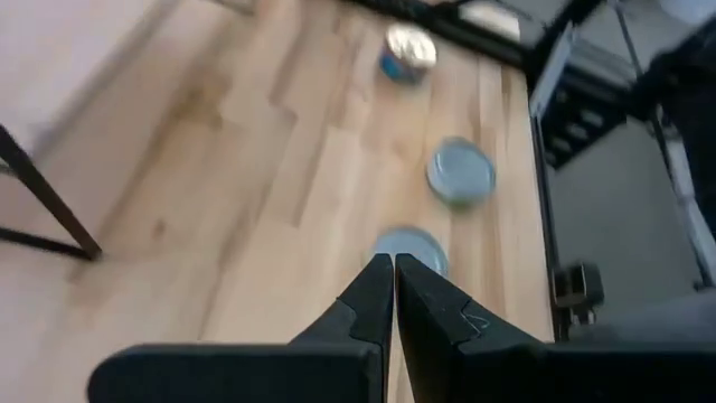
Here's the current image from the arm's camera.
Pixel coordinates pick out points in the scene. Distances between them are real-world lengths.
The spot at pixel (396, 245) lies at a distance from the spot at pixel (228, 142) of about 23 centimeters.
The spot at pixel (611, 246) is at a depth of 182 centimeters.
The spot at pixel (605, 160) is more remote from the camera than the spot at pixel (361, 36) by 157 centimeters.
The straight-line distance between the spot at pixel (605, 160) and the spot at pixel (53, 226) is 255 centimeters.
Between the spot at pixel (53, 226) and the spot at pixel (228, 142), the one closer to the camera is the spot at pixel (53, 226).
